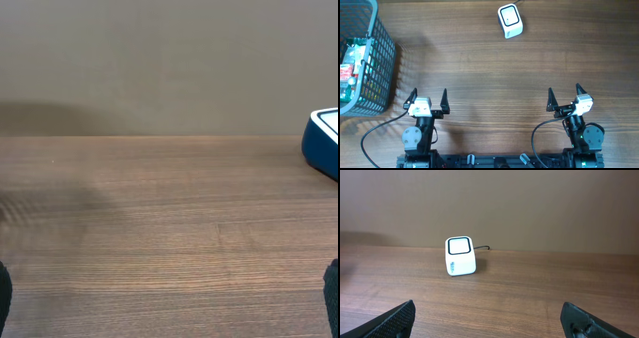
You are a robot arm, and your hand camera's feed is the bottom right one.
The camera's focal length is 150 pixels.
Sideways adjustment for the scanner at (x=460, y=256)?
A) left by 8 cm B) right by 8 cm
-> A)
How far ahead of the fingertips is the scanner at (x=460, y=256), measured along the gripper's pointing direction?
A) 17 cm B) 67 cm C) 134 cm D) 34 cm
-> D)
